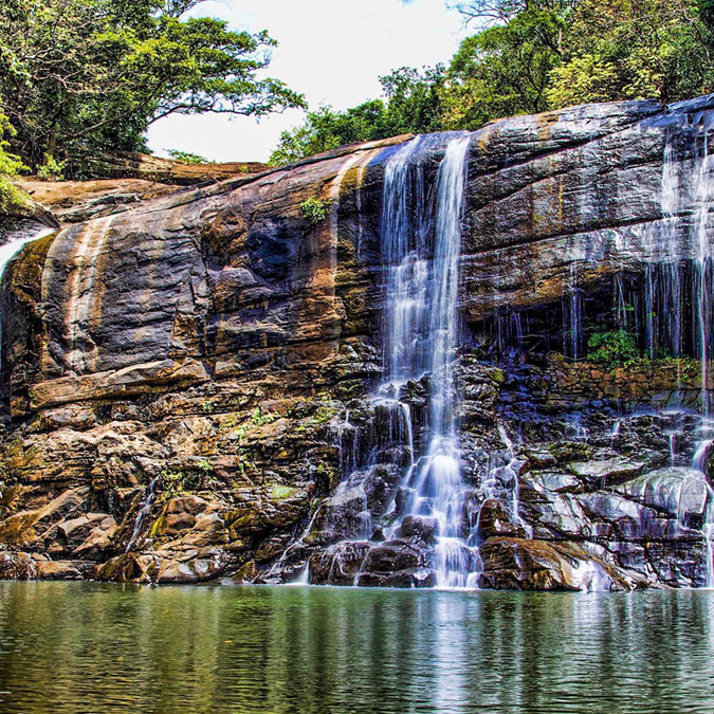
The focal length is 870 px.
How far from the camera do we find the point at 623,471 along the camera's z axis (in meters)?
13.7

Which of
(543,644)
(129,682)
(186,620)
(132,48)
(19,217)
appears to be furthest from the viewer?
(132,48)

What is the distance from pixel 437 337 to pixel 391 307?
128cm

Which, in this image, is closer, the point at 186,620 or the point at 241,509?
the point at 186,620

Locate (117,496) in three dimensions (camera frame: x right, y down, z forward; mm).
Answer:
(-4516, 2636, 16409)

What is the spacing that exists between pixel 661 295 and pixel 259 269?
8841mm

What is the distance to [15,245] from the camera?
897 inches

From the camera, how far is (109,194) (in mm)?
25384

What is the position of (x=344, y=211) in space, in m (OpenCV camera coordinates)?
(-0.29, -3.28, 19.49)

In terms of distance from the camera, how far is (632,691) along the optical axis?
428 centimetres

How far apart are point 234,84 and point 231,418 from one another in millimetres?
18349

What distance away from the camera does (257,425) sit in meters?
17.5

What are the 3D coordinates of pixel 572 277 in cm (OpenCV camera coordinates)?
(423, -156, 1708)

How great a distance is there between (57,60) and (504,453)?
62.6 ft

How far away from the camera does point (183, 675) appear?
4.71 meters

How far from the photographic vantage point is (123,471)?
1684cm

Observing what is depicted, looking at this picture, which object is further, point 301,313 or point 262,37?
point 262,37

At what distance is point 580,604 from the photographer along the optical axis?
9175 millimetres

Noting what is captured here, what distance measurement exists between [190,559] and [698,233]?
10.8m

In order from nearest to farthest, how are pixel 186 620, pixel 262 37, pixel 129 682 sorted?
pixel 129 682 < pixel 186 620 < pixel 262 37

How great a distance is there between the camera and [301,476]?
1565 cm

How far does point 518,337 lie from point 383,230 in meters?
3.89
